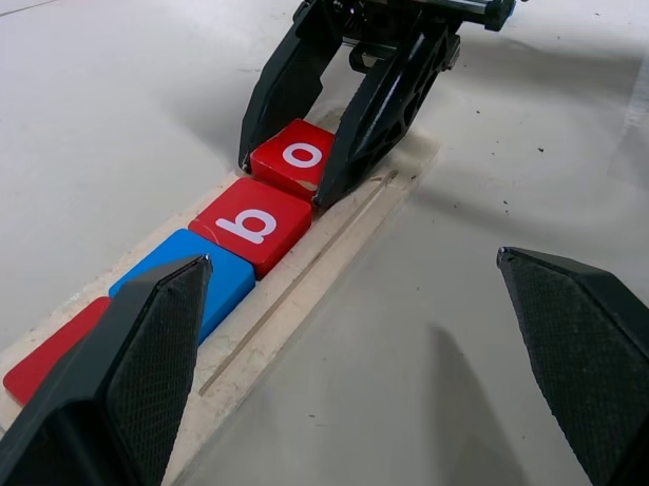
[request] If I'm looking through this camera, how far away is the spot at pixel x=327, y=178 in inches?
[reply] 5.6 inches
[request] what is distance of the spot at pixel x=108, y=339 to the camera
[inches]
[reply] 2.5 inches
[request] Let me know the depth of the spot at pixel x=265, y=373. [inches]
[reply] 4.5 inches
[request] Distance, the spot at pixel x=265, y=373 to the spot at pixel x=108, y=339 in inches?
[reply] 2.2 inches
[request] How far is the spot at pixel x=604, y=412 from where the picture was taken in inches?
[reply] 2.6 inches
[request] How far does the camera sit from the spot at pixel x=453, y=195 in inches?
[reply] 6.4 inches
[request] Which is the closer of the two, the spot at pixel x=180, y=115 or the spot at pixel x=213, y=394?
[reply] the spot at pixel x=213, y=394
